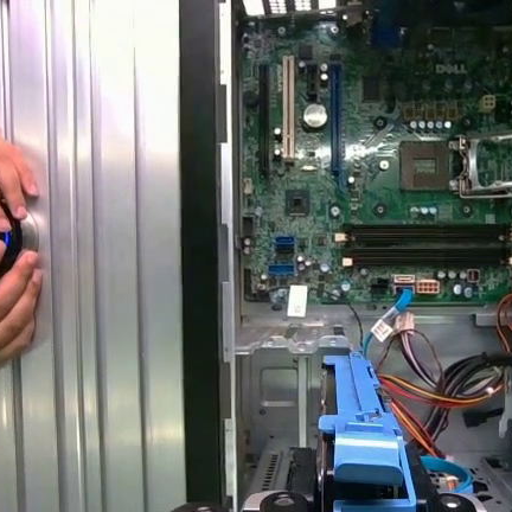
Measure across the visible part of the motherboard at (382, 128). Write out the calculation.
Actual size ≈ 23.1 cm
Edge pixels: (382, 29), (382, 301)
Size in pixels = 301 - 29 = 272 px
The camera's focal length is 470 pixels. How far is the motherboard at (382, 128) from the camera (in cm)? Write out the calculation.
Distance = focal length * actual size / size in pixels = 470 * 23.1 / 272 = 39.9 cm
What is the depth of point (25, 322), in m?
0.408
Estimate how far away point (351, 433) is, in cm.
13.0
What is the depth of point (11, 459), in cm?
43.2
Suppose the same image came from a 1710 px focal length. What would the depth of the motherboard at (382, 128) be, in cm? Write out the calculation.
Distance = focal length * actual size / size in pixels = 1710 * 23.1 / 272 = 145.2 cm
